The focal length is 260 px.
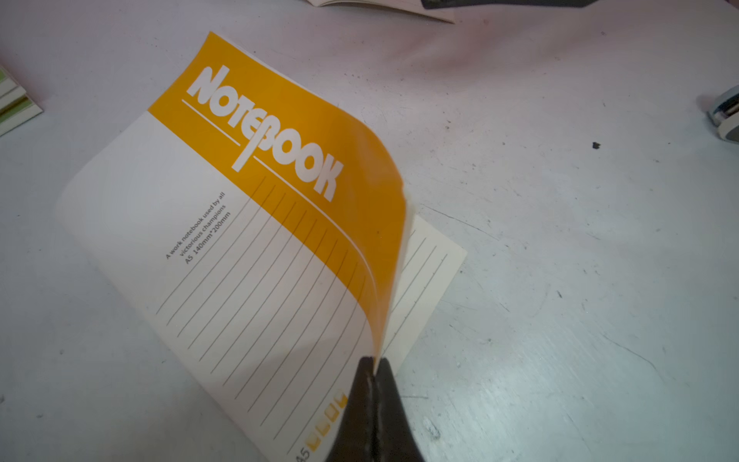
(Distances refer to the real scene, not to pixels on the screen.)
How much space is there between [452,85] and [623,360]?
20.9 centimetres

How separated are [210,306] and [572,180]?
0.820 feet

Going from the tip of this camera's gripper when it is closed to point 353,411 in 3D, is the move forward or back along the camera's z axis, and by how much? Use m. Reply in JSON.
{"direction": "back", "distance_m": 0.026}

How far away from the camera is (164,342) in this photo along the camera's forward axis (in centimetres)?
13.1

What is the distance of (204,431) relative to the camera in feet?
0.390

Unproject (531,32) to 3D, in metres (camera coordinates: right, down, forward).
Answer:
(0.159, -0.181, 0.256)

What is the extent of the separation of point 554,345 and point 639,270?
81 mm

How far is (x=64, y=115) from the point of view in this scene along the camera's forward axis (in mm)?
178

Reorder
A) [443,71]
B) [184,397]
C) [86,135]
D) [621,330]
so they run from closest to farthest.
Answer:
[184,397] → [621,330] → [86,135] → [443,71]

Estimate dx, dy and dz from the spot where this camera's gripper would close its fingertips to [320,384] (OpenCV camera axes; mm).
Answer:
(-26, 23, 34)

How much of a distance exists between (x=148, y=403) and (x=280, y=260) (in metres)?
0.084

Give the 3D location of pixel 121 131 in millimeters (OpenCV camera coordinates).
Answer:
(-171, -62, 177)

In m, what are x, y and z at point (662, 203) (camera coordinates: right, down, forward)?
(0.211, -0.017, 0.187)

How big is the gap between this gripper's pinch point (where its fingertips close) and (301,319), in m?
0.059

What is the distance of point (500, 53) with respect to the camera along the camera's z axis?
240 millimetres

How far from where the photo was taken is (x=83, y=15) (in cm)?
21.7

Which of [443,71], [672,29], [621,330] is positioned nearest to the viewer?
[621,330]

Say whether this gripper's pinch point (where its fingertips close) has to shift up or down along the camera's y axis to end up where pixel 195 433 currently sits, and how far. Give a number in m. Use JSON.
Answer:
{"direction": "down", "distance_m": 0.038}

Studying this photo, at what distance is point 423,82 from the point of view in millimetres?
217

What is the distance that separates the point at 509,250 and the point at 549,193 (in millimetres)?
56

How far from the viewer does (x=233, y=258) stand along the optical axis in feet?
0.491

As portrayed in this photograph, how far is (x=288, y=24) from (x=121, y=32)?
13.5 centimetres

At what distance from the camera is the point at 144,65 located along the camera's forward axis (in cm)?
20.1

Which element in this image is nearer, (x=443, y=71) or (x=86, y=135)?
(x=86, y=135)

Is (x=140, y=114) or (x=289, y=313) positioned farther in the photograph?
(x=140, y=114)

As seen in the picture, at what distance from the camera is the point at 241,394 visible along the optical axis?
12.5 cm

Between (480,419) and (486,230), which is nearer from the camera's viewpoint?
(480,419)
